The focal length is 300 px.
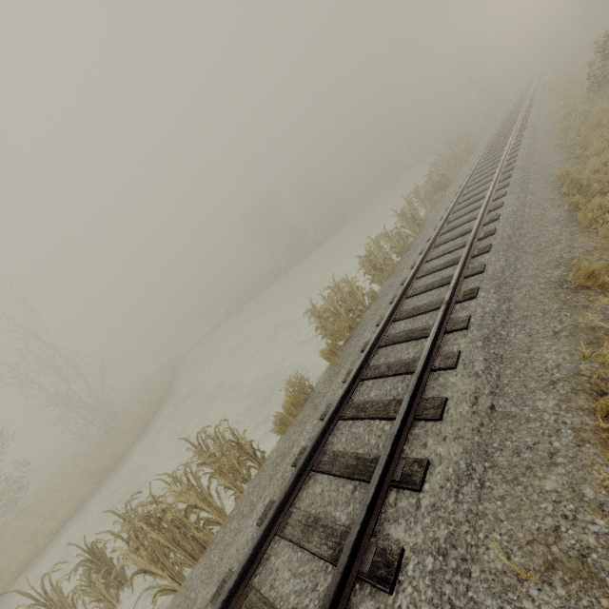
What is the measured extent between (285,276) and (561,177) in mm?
34804

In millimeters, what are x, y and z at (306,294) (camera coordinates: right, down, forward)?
(178, -748, 22797)

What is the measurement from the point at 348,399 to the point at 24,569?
15.8m

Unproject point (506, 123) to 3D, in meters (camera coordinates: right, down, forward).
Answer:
(14.80, -13.26, 22.28)

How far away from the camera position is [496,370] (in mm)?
4375

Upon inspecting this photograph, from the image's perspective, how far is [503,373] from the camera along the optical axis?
4285mm

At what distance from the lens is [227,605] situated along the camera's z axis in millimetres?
3713

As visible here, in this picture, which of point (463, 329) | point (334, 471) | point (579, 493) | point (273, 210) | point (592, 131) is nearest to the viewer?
point (579, 493)

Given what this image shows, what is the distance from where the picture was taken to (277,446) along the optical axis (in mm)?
6594

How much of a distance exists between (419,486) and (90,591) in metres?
7.43

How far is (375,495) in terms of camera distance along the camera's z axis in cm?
358

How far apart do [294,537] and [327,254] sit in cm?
3134

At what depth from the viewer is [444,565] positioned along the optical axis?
9.21 feet

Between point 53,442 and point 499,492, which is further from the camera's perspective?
point 53,442

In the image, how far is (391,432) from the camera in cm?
417

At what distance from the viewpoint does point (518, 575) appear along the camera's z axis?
2479mm

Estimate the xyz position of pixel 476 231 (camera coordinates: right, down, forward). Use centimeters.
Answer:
(478, -202, 847)

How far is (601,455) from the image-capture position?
2.89 metres

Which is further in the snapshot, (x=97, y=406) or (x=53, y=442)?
(x=53, y=442)

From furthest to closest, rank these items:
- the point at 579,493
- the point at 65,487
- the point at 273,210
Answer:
the point at 273,210 > the point at 65,487 > the point at 579,493

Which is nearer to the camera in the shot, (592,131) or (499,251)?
(499,251)
